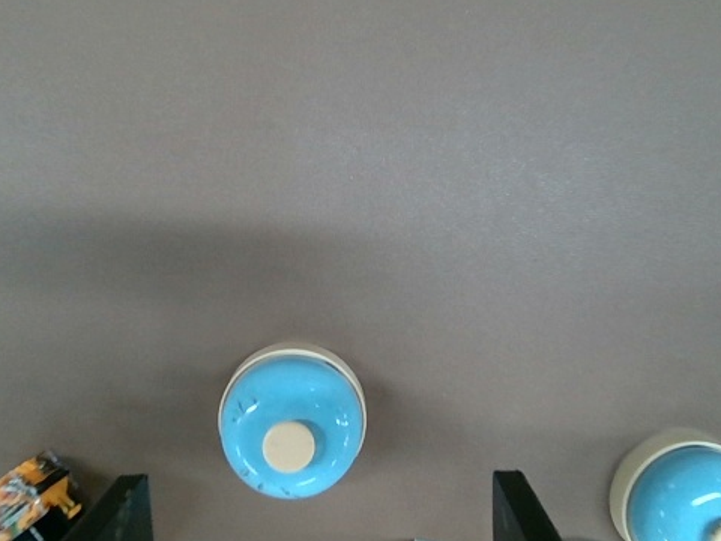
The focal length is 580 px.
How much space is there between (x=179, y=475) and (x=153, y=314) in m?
0.07

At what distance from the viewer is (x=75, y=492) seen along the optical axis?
259 mm

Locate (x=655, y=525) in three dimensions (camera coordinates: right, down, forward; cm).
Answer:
(12.3, 10.6, 24.0)

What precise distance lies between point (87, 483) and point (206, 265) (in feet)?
0.38

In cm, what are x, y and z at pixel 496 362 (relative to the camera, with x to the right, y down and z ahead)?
(6.1, 4.2, 26.2)

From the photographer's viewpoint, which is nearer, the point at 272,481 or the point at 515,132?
the point at 272,481

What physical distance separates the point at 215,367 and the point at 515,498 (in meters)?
0.16

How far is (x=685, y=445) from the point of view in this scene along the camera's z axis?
0.837 ft

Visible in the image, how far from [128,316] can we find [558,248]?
19.3 cm

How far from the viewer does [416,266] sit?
257mm

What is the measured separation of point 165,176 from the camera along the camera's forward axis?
0.25 metres

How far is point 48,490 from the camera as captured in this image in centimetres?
24.5

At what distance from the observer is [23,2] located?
244mm

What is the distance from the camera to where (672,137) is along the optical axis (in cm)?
25.3

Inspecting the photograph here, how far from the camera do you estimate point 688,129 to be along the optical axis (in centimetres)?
25.3

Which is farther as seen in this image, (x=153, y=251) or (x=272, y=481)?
(x=153, y=251)
